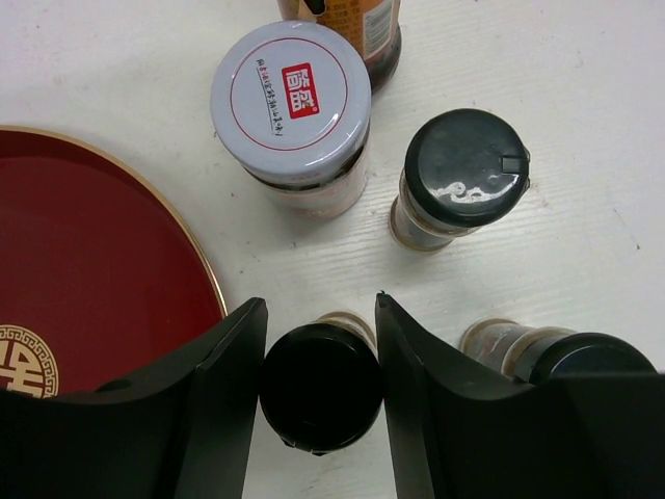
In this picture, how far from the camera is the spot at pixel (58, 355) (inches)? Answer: around 9.5 in
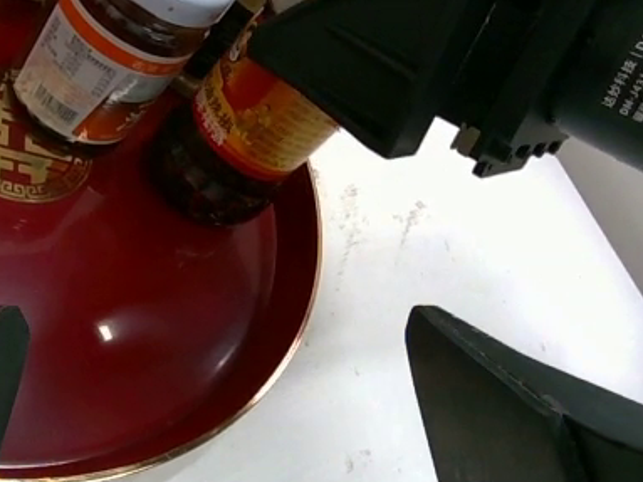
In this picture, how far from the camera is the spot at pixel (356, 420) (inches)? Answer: around 12.8 in
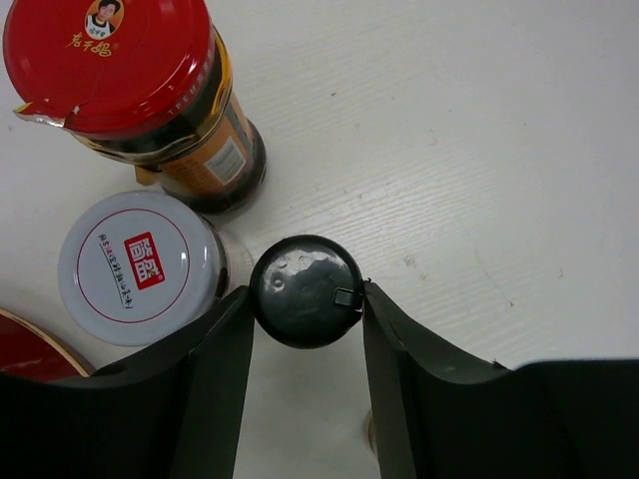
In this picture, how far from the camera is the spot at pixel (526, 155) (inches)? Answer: around 10.0 in
